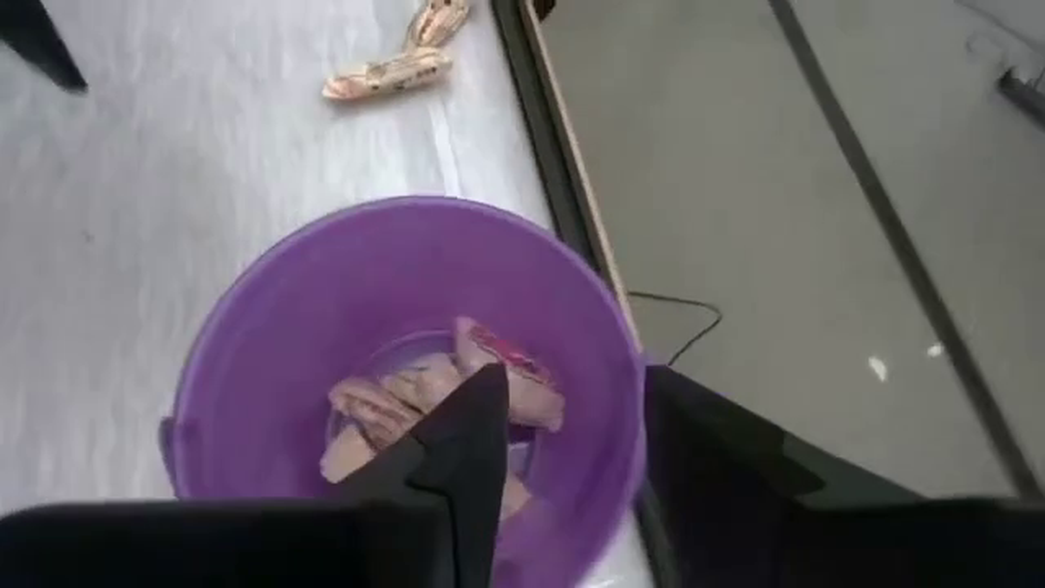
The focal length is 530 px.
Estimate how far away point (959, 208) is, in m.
1.469
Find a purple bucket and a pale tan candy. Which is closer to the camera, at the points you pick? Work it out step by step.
Purple bucket: pixel (404, 262), depth: about 21.8 cm
Pale tan candy: pixel (415, 67), depth: about 33.6 cm
Compare the depths: 21.8 < 33.6
Closer to the camera: purple bucket
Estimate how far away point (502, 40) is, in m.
0.373
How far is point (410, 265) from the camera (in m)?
0.221
